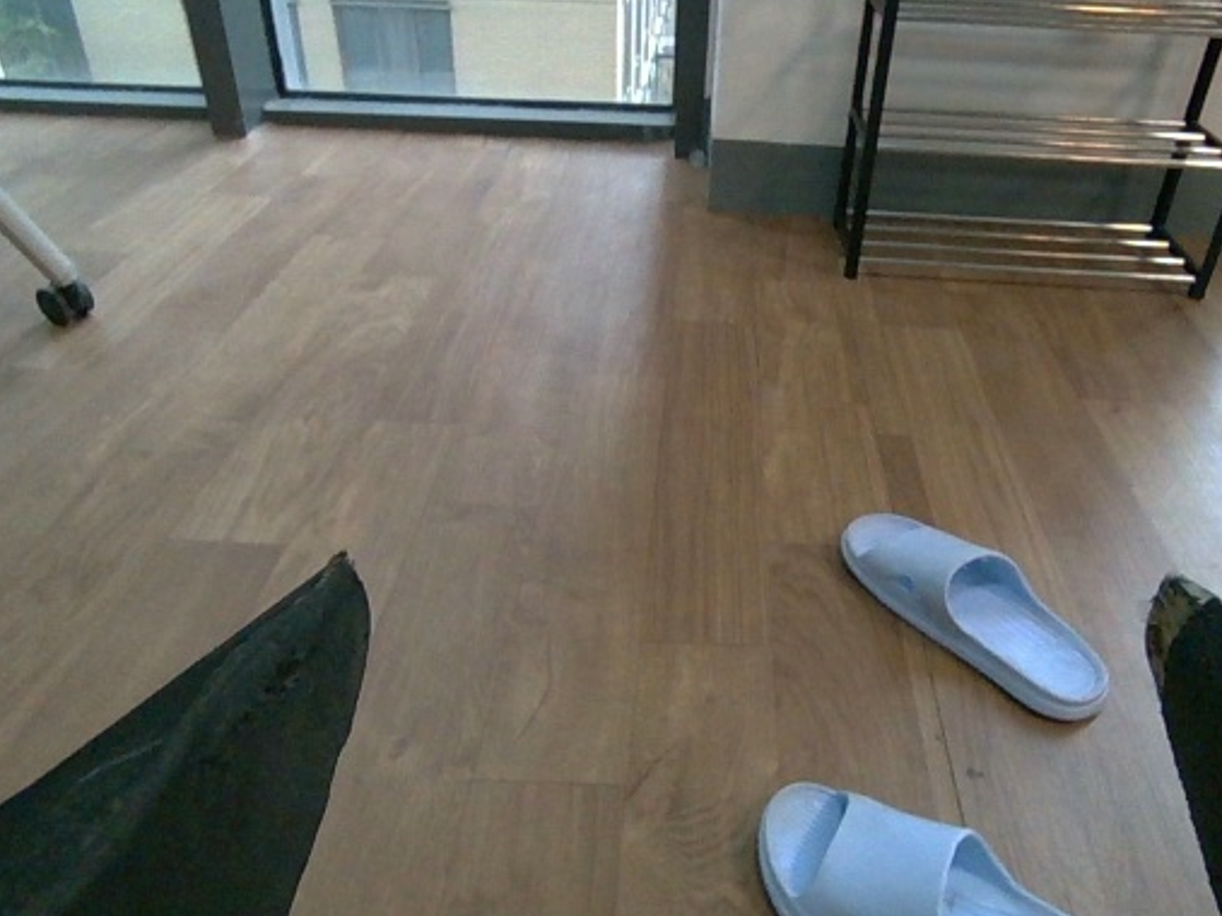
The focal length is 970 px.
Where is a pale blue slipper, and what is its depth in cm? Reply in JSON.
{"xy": [950, 586], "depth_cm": 73.5}
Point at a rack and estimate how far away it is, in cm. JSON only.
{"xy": [893, 242], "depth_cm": 138.2}
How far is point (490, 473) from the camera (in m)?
0.91
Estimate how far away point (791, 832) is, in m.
0.56
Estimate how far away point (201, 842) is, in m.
0.07
